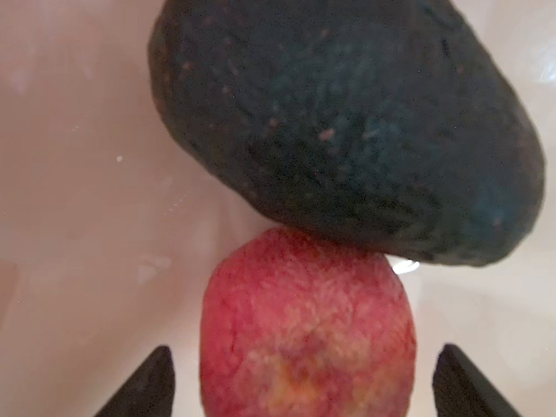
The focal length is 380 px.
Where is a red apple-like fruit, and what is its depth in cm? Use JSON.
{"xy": [307, 321], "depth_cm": 8.2}
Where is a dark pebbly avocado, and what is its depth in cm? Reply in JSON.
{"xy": [334, 92], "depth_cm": 6.5}
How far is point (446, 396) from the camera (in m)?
0.088
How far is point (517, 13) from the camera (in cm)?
10.4
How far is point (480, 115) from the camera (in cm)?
7.5
